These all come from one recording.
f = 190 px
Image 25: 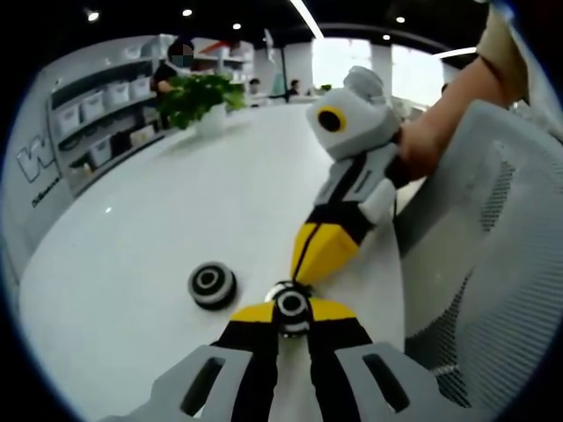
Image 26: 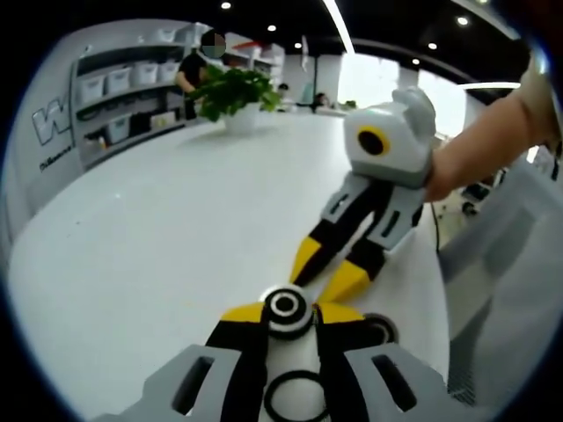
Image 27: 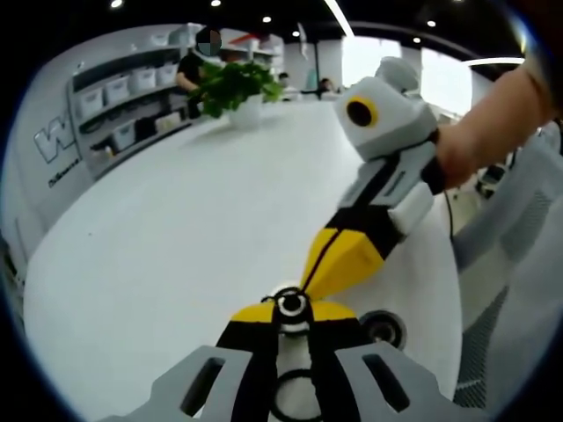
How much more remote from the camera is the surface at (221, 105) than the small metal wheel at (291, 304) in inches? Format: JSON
{"answer_in": 18.2}
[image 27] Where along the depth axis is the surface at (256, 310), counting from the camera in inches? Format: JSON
{"answer_in": 3.7}
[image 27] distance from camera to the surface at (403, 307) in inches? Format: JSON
{"answer_in": 4.8}
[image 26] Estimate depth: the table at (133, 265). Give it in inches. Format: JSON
{"answer_in": 6.1}
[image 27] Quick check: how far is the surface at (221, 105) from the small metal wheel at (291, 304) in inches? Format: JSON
{"answer_in": 27.8}
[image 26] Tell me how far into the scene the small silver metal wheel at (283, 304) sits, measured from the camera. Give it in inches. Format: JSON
{"answer_in": 4.9}
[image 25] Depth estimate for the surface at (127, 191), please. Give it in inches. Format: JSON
{"answer_in": 14.5}
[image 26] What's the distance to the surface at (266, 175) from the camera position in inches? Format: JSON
{"answer_in": 13.7}
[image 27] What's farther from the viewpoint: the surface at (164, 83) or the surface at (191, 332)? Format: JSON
{"answer": "surface at (164, 83)"}
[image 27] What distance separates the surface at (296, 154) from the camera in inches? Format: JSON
{"answer_in": 15.1}
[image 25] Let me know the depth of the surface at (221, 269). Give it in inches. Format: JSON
{"answer_in": 6.0}
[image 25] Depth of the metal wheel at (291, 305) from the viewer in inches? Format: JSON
{"answer_in": 4.8}
